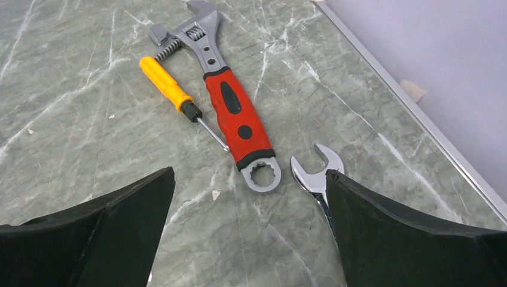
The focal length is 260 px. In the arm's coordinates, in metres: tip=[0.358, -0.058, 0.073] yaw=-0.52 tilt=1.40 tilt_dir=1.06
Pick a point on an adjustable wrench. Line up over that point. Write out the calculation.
Adjustable wrench: at (194, 35)
Spot straight below the gripper: (255, 208)
Error right in the image ≈ -0.070 m
Error up in the image ≈ 0.194 m
Image right, in the arm's axes = (cos(yaw), sin(yaw)) = (cos(-0.52), sin(-0.52)) = (0.868, -0.497)
Image up, in the arm's axes = (-sin(yaw), cos(yaw)) = (0.497, 0.868)
Move = error right · image right + error up · image up = -0.070 · (0.868, -0.497) + 0.194 · (0.497, 0.868) = (0.036, 0.203) m
Goal = tip + move = (0.358, -0.058) + (0.036, 0.203) = (0.394, 0.145) m
Length of the move = √(0.036² + 0.203²) = 0.206 m
Already lined up (within 0.02 m)? 0.206 ≥ 0.02, so no
